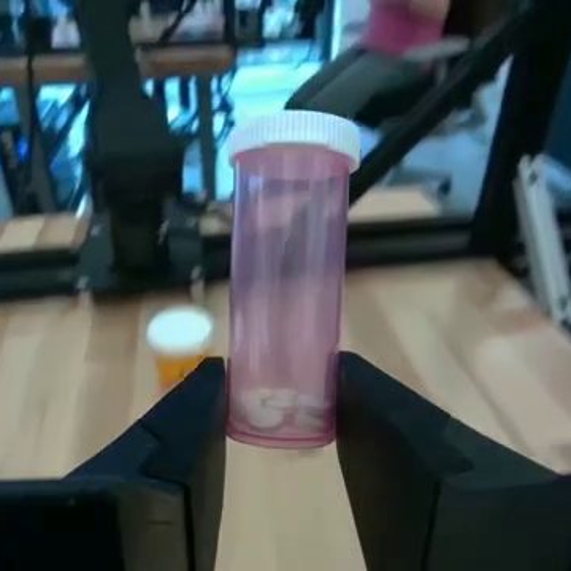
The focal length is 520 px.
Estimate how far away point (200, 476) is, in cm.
6.8
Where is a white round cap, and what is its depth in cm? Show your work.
Location: (178, 333)
Edge pixels: (146, 330), (211, 330)
Apparent size = 211 − 146 = 65 px
Physical size ≈ 4.5 cm
Depth = focal length × physical size ÷ apparent size = 520 × 4.5 ÷ 65 = 36.0 cm
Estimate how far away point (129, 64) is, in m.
0.432
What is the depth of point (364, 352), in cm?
42.3
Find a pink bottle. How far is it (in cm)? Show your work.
Location: (294, 148)
Edge pixels: (292, 446), (295, 112)
Apparent size = √((295 − 292)² + (446 − 112)²) = 334 px
Physical size ≈ 6.1 cm
Depth = focal length × physical size ÷ apparent size = 520 × 6.1 ÷ 334 = 9.5 cm
